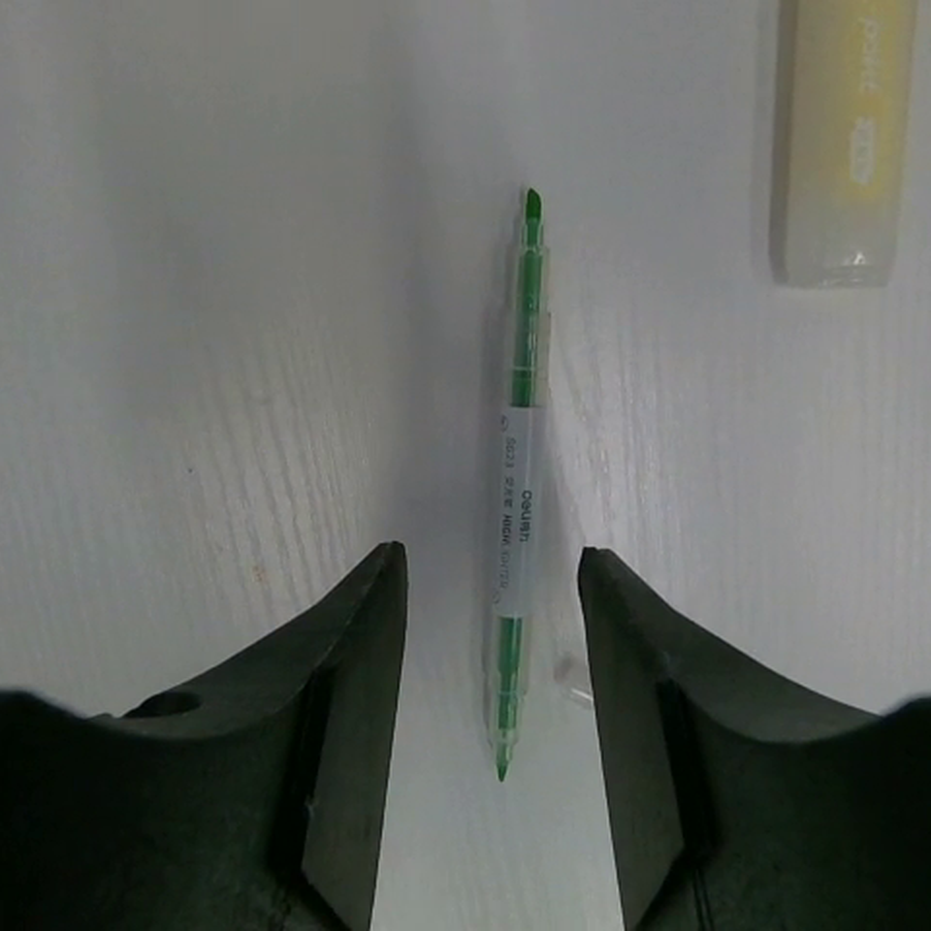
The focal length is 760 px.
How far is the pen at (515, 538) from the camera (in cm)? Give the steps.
Real size ≈ 13.8 cm
Opposite edges: (501, 780), (537, 192)
Size in pixels = sqrt((537 - 501)^2 + (780 - 192)^2) = 589 px
Distance from the camera = focal length * real size / size in pixels = 760 * 13.8 / 589 = 17.8 cm
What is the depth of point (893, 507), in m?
0.18
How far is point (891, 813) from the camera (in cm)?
3.9
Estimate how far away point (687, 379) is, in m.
0.17
